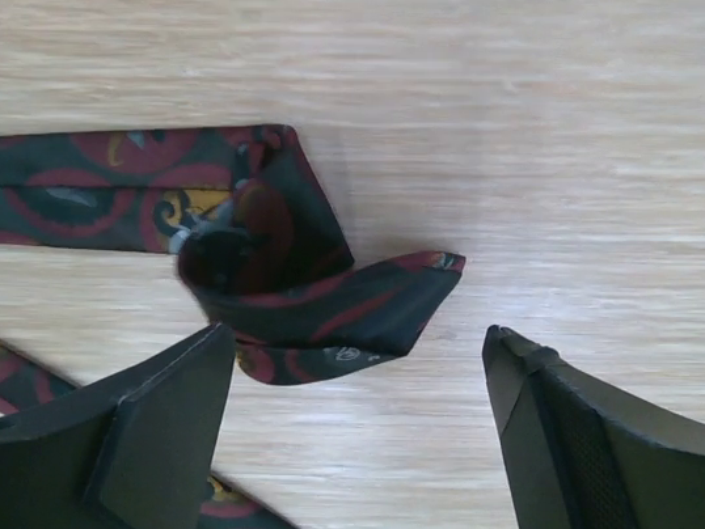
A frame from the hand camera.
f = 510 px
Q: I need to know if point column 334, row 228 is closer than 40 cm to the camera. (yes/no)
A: yes
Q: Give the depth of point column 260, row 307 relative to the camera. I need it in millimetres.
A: It's about 198 mm away.
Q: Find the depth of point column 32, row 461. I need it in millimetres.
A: About 61 mm.
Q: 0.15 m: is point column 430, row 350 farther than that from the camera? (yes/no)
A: yes
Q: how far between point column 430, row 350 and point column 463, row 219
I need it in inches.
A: It's about 2.7 in.
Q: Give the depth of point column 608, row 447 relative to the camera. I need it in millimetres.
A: Somewhere near 77 mm.
